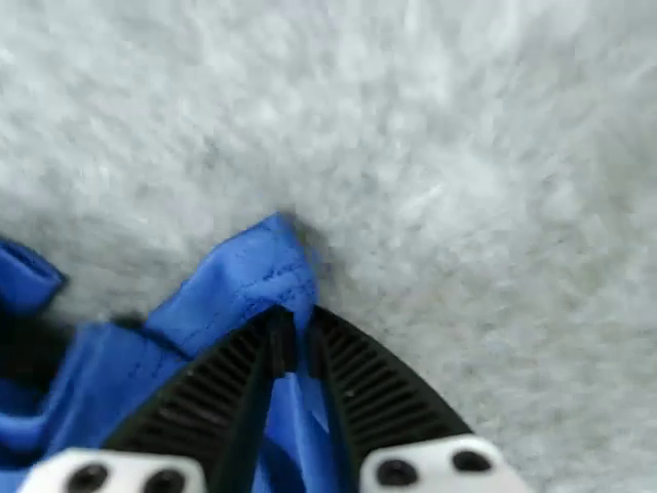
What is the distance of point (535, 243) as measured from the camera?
0.396 ft

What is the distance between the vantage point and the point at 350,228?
121 mm

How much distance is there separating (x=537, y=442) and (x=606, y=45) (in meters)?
0.121

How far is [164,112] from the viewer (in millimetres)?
110

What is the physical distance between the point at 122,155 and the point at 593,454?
173 mm

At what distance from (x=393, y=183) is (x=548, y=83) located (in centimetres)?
3.9

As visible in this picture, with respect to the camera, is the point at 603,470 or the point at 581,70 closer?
the point at 581,70

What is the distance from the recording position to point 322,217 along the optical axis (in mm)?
120

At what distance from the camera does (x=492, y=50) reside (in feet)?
0.325

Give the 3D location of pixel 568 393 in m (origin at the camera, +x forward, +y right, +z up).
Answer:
(0.145, 0.078, -0.047)

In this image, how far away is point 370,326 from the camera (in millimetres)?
137

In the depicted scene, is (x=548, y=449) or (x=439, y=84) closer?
(x=439, y=84)

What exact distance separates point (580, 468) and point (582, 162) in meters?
0.112

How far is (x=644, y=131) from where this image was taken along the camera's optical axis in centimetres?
10.6

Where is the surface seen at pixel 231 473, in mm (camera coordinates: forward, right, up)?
(84, -15, -41)

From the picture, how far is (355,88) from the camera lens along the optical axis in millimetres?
104

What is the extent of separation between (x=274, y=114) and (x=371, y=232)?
39 millimetres

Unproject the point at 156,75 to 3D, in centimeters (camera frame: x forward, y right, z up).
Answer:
(10.6, -3.6, 3.8)

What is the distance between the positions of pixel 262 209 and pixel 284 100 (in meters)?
0.029

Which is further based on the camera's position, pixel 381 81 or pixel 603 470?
pixel 603 470

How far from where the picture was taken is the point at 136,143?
0.114m
